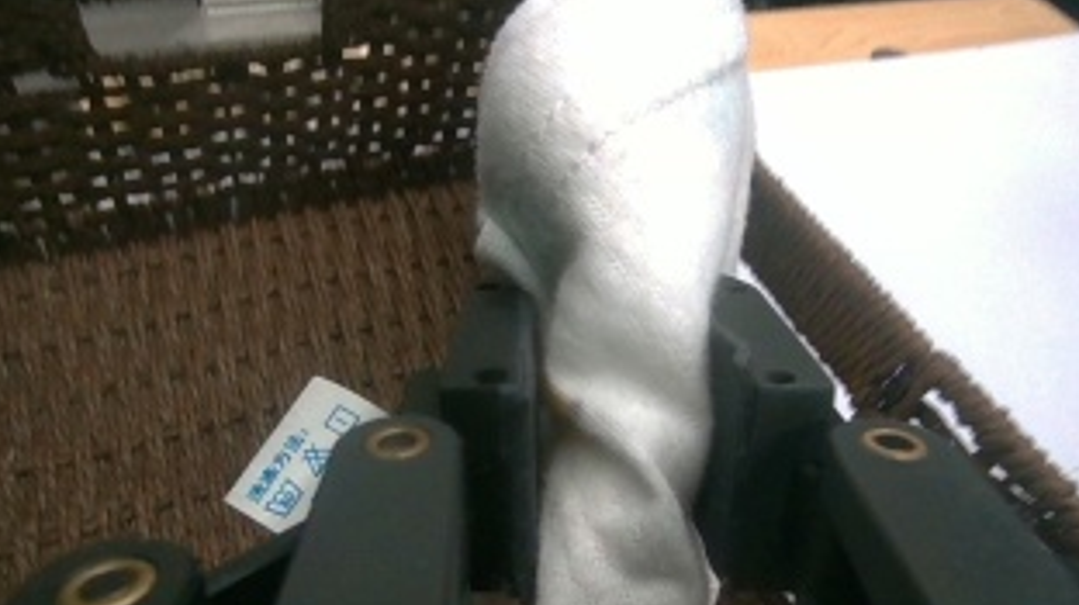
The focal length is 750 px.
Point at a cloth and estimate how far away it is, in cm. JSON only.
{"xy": [617, 101], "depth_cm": 8.9}
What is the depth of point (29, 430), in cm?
25.0
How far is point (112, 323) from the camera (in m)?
0.279
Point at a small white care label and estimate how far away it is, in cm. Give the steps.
Location: (274, 485)
Opposite edges: (253, 517), (351, 392)
Span in the image = √((351 - 253)² + (517 - 392)²) = 159 px
Actual span ≈ 5.7 cm
Distance = focal length × actual span / span in the image = 750 × 5.7 / 159 = 26.9 cm
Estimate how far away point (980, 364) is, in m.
0.356
